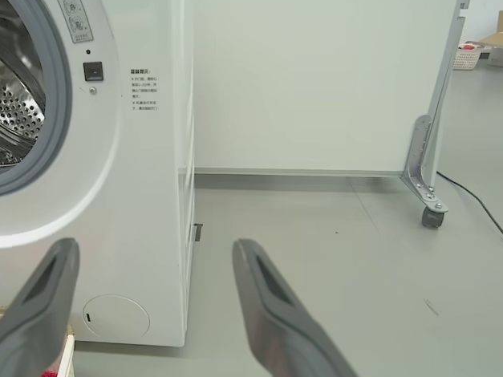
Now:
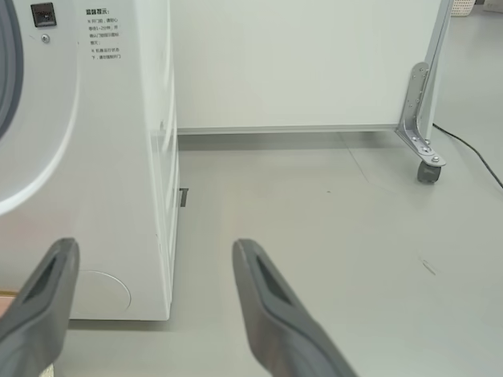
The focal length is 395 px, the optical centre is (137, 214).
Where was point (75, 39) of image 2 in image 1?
[119, 92]
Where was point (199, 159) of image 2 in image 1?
[213, 197]
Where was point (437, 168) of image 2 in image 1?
[441, 214]
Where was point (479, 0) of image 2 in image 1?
[483, 55]
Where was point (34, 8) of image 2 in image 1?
[86, 65]
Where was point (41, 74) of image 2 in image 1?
[85, 119]
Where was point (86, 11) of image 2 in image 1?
[130, 70]
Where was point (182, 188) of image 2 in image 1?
[197, 223]
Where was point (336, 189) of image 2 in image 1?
[344, 231]
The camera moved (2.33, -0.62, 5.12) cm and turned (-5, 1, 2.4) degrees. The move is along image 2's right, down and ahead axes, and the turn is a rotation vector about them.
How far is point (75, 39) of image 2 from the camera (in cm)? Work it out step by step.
In image 1: (119, 92)
Lens distortion: small
With the camera's turn undone = (119, 92) rotated by (5, -1, -2.4) degrees = (105, 54)
Shift in x = 105 - 75 = 30 px
Pixels from centre = 105 - 137 = -32 px
Depth = (focal length × move right - pixels from centre × move ahead) / shift = (395 × 2.33 - (-32) × 5.12) / 30 = (920.35 - (-163.84)) / 30 = 1084.19 / 30 = 36.1 cm
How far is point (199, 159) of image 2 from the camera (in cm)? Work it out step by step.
In image 1: (213, 197)
Lens distortion: small
With the camera's turn undone = (213, 197) rotated by (5, -1, -2.4) degrees = (205, 159)
Shift in x = 205 - 199 = 6 px, too small to triangulate
Depth ≈ 105.0 cm
